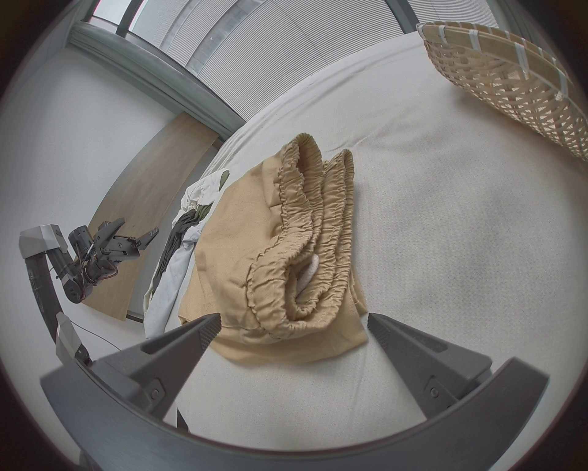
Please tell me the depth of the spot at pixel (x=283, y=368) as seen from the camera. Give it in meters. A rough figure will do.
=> 0.10 m
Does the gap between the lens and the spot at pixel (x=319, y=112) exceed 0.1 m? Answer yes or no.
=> Yes
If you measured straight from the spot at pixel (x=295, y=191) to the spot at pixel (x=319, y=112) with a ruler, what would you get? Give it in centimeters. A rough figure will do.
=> 26 cm
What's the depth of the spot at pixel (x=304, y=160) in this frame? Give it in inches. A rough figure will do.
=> 5 in
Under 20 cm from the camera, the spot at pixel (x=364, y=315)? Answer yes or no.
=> Yes
